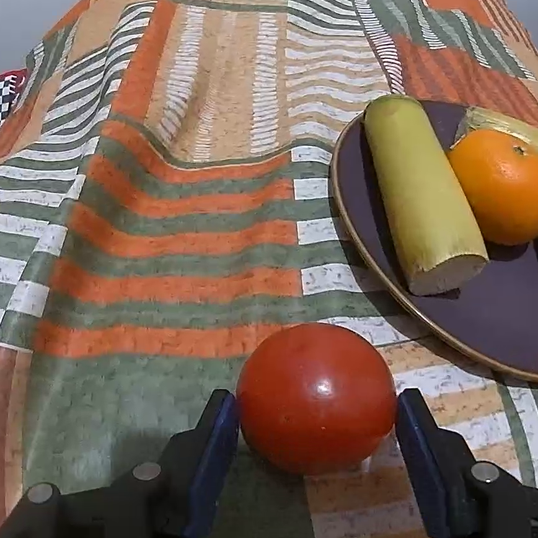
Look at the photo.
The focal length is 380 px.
the large red tomato at (313, 392), width

roughly 45 mm

Need the farther of the large red tomato at (313, 392) and the dark plate from the camera.

the dark plate

